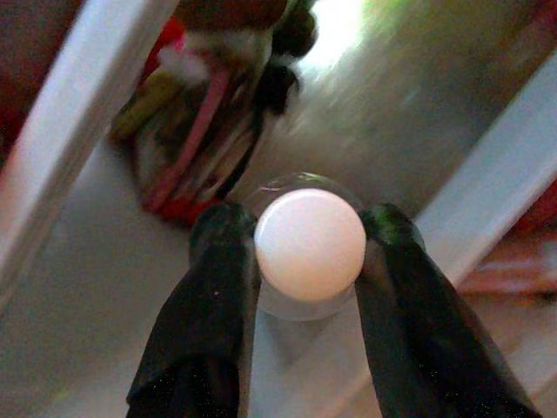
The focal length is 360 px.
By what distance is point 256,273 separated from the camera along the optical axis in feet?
0.25

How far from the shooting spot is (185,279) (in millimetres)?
69

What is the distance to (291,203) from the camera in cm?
8.5

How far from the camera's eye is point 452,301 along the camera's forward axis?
0.06 m

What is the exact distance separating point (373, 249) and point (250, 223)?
30 mm

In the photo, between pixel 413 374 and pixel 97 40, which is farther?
pixel 97 40

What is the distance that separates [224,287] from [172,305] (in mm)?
10

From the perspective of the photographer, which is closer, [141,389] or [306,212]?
[141,389]

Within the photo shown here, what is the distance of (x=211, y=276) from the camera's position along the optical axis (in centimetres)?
6.6

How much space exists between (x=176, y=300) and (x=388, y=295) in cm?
4.0

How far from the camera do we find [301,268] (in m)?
0.08

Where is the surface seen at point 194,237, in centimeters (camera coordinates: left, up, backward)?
(2.0, -0.7, -8.3)

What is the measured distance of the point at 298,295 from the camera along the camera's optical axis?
81 mm

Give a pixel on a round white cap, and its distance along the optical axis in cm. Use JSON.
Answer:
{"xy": [310, 244], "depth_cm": 8.2}

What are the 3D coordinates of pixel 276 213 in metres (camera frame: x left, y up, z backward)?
(0.001, -0.002, -0.085)

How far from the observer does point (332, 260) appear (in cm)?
8.1

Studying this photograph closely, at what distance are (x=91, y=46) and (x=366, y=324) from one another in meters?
0.09

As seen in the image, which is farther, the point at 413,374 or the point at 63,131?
the point at 63,131
